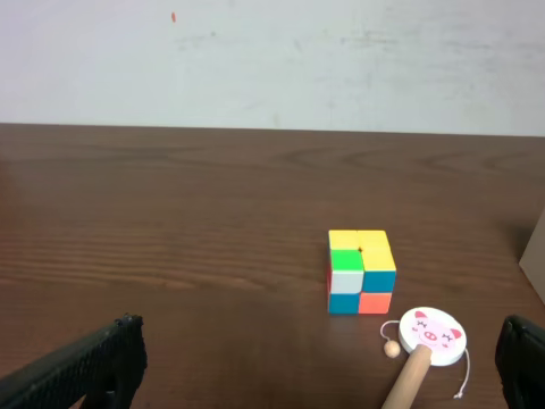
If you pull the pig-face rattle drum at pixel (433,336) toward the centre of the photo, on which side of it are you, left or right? left
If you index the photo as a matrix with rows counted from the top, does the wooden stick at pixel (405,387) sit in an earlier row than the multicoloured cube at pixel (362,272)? no
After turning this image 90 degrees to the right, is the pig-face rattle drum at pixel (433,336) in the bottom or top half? bottom
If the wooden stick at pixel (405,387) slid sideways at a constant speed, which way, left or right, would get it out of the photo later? left
